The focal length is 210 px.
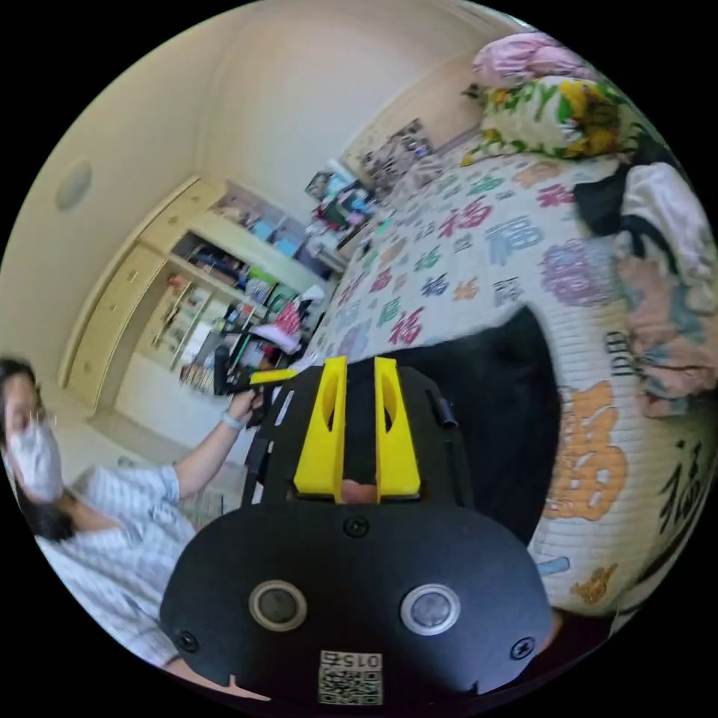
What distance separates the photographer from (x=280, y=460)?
6.5 centimetres

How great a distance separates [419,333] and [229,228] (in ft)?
9.641

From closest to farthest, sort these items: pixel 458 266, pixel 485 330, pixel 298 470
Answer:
pixel 298 470
pixel 485 330
pixel 458 266

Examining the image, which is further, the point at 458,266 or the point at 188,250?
the point at 188,250

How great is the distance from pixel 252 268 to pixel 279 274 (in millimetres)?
361

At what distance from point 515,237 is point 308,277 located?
8.922 ft

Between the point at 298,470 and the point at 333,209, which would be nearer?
the point at 298,470

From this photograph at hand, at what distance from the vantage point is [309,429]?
0.248ft

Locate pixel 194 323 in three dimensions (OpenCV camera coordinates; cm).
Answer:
(-216.8, -55.3, 222.3)

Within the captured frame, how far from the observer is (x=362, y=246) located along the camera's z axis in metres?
1.294

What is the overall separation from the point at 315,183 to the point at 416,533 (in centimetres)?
261.7

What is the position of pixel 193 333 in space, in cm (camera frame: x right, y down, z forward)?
(-219.0, -41.6, 223.0)

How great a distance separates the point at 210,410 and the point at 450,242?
2.989m

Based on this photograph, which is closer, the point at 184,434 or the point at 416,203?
the point at 416,203

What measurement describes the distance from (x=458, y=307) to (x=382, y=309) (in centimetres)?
28.9

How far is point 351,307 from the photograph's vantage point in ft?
2.847

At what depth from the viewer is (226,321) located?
2.354 m

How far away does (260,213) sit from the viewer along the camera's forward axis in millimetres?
2340

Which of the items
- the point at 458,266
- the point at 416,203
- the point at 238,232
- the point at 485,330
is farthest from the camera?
the point at 238,232

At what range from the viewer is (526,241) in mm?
300

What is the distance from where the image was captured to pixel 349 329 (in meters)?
0.774

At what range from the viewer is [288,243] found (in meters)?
2.641

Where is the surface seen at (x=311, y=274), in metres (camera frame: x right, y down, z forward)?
(-0.667, -1.269, 2.706)
